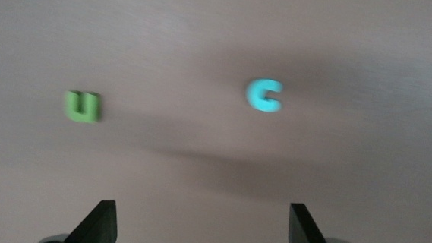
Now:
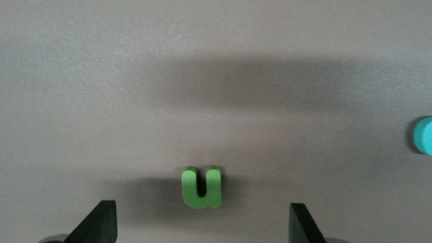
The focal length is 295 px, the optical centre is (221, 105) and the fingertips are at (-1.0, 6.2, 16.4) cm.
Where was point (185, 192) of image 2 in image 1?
[67, 107]
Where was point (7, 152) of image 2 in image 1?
out of view
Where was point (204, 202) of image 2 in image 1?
[83, 117]
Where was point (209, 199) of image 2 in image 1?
[86, 116]
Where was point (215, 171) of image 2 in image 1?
[93, 96]
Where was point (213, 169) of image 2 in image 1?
[92, 95]
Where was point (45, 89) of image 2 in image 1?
out of view
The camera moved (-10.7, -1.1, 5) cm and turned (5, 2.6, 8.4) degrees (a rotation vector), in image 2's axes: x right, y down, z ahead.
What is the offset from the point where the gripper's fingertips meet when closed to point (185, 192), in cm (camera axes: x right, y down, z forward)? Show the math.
Match in image 1: (67, 107)
Lens distortion: small
Without the rotation = (67, 107) rotated by (-5, -2.6, -8.4) degrees = (52, 157)
Disparity in x = 52 - 185 = -133 px
Pixels from centre = 52 - 221 = -169 px
Depth = (focal length * move right - pixels from centre * move ahead) / disparity = (295 * (-10.7) - (-169) * 5) / (-133) = (-3156.5 - (-845)) / (-133) = -2311.5 / (-133) = 17.4 cm
Right of the camera = (x - centre x) * depth / focal length = (185 - 221) * 17.4 / 295 = -2.1 cm
Down from the camera = (y - centre y) * depth / focal length = (192 - 105) * 17.4 / 295 = 5.1 cm
From the fingertips = (right, down, depth) - fingertips = (-2.1, 5.1, 17.4) - (-1.0, 6.2, 16.4) = (-1.1, -1.1, 1.0) cm
Between the fingers? maybe
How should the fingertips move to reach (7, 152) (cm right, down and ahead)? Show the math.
Match in image 1: out of view, so can't triangulate
Depth: about 17.9 cm
Right of the camera = (x - centre x) * depth / focal length = (7 - 221) * 17.9 / 295 = -13.0 cm
Down from the camera = (y - centre y) * depth / focal length = (152 - 105) * 17.9 / 295 = 2.9 cm
From the fingertips = (right, down, depth) - fingertips = (-13.0, 2.9, 17.9) - (-1.0, 6.2, 16.4) = (-12.0, -3.3, 1.5) cm
Between the fingers? no
